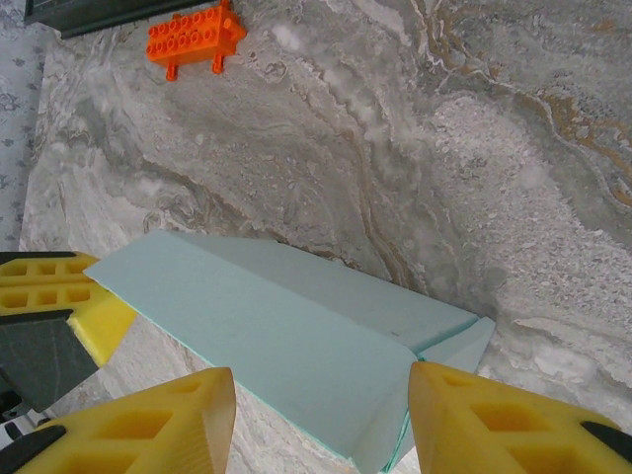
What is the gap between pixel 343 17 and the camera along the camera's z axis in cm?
26.0

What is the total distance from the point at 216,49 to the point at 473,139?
0.219 m

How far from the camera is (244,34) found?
0.310 meters

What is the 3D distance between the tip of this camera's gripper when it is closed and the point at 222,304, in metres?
0.068

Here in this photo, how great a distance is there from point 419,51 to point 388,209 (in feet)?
0.316

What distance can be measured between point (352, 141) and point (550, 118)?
113 millimetres

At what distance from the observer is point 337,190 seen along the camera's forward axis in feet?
0.849

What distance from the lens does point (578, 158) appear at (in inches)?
7.23

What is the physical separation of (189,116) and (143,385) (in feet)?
0.857

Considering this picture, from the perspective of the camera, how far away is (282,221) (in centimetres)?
28.4

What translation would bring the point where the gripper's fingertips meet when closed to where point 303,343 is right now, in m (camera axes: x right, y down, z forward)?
(-0.006, 0.000, 0.035)

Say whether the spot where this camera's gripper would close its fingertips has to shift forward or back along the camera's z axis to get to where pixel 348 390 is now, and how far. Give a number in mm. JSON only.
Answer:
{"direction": "forward", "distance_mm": 18}

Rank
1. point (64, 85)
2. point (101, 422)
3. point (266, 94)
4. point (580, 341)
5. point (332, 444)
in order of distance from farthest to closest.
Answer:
point (64, 85), point (266, 94), point (580, 341), point (332, 444), point (101, 422)

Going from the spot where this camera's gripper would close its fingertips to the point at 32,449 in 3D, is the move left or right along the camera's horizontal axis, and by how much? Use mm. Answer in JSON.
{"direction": "left", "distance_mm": 45}

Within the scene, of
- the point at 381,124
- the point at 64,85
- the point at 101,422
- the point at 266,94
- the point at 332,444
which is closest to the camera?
the point at 101,422

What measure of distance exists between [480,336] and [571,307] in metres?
0.048

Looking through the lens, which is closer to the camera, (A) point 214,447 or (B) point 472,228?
(A) point 214,447

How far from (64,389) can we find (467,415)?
188 mm

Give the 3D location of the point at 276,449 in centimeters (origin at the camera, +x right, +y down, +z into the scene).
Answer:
(-2.9, 15.5, 28.0)

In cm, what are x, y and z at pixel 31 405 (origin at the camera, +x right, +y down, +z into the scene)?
(-13.2, 7.7, 17.6)

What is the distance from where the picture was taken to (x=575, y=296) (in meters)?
0.183

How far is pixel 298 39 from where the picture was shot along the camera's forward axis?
281 millimetres

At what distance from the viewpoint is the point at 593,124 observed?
18.1cm

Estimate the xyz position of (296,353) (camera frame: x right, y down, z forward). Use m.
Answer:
(-0.007, 0.037, 0.125)

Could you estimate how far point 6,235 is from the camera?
1.848ft

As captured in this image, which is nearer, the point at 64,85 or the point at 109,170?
the point at 109,170
